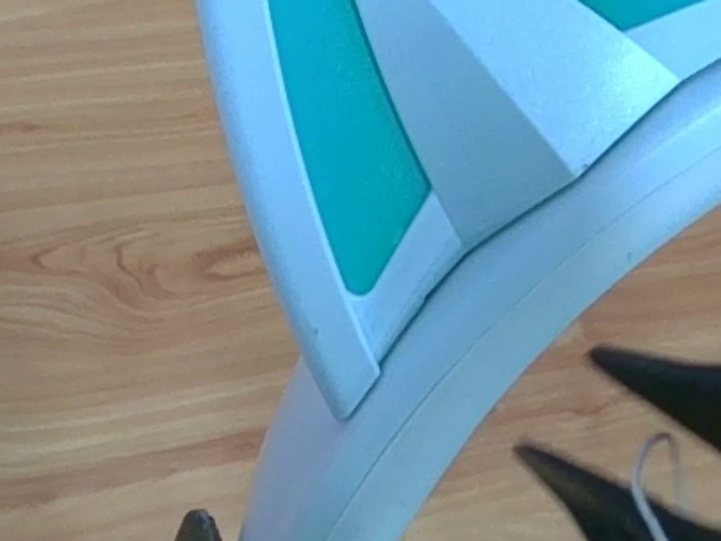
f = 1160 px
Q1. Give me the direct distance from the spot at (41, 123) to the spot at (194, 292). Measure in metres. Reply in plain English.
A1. A string stretched from the spot at (41, 123) to the spot at (194, 292) would measure 0.114 m.

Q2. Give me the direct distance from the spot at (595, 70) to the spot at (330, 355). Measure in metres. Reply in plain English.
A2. A string stretched from the spot at (595, 70) to the spot at (330, 355) would measure 0.030 m.

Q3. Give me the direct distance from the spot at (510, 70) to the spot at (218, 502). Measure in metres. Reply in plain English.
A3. A string stretched from the spot at (510, 70) to the spot at (218, 502) would measure 0.499 m.

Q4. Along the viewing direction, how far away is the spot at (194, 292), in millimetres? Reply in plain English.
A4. The camera is separated from the spot at (194, 292) by 585 mm.

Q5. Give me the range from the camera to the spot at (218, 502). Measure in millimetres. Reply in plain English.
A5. The range from the camera to the spot at (218, 502) is 562 mm.

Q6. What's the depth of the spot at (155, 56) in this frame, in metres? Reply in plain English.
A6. Measured from the camera, the spot at (155, 56) is 0.610 m away.

